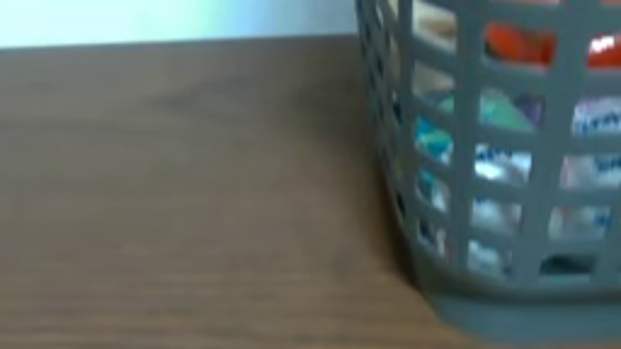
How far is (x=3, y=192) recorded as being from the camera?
43.7cm

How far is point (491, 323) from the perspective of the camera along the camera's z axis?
1.104ft

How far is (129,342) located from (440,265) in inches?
5.42

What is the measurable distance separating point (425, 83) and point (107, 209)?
0.696ft

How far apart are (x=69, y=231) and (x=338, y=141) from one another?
0.558ft

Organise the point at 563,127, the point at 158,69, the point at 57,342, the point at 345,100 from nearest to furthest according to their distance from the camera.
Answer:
1. the point at 563,127
2. the point at 57,342
3. the point at 345,100
4. the point at 158,69

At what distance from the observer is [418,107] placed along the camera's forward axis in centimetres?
28.7

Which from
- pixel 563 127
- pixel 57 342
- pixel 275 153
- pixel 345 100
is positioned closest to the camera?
pixel 563 127

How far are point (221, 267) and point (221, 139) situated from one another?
0.408 ft

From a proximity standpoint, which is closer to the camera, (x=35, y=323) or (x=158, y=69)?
(x=35, y=323)

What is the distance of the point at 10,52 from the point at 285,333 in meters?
0.372

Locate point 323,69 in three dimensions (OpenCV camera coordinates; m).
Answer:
(0.009, -0.075, 0.571)

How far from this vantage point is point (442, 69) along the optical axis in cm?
26.5

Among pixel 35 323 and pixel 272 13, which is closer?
pixel 35 323

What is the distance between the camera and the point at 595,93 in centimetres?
25.7

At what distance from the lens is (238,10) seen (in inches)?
23.87

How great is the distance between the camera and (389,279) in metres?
0.375

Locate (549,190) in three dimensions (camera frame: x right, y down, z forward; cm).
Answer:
(8.4, 0.6, 28.0)

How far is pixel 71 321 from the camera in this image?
0.350 meters

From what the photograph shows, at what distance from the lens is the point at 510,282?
312 millimetres

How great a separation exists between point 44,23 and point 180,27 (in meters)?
0.103

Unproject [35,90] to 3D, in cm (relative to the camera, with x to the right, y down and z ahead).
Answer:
(-19.2, -5.8, 54.6)

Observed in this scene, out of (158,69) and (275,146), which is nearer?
(275,146)
